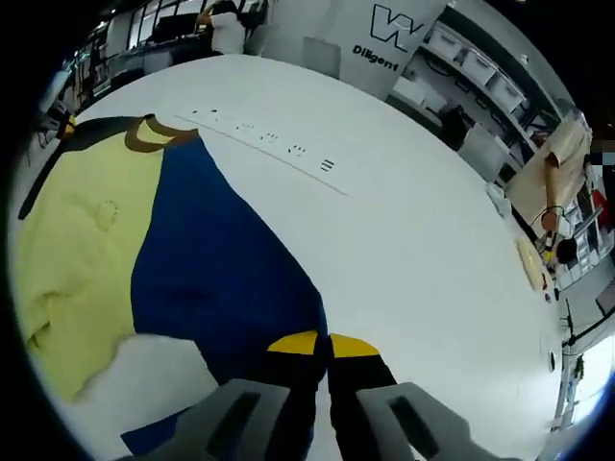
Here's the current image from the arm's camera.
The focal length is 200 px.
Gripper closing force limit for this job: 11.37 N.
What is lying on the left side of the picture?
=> A yellow and dark blue garment
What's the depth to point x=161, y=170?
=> 15.0 cm
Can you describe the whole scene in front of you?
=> You are looking over a large white table with a yellow and dark blue garment spread out on the left, and your black and yellow gripper tips are at the bottom. Behind the table are a white panel reading 'Diligent', shelves holding white bins, and a person in a white top at the upper left.
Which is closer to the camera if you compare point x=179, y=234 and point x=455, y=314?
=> point x=179, y=234
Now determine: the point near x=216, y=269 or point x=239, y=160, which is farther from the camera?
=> point x=239, y=160
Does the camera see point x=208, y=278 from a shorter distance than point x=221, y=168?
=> yes
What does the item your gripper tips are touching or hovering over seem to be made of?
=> Fabric
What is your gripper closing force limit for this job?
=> My gripper closing force limit is 11.37 N.
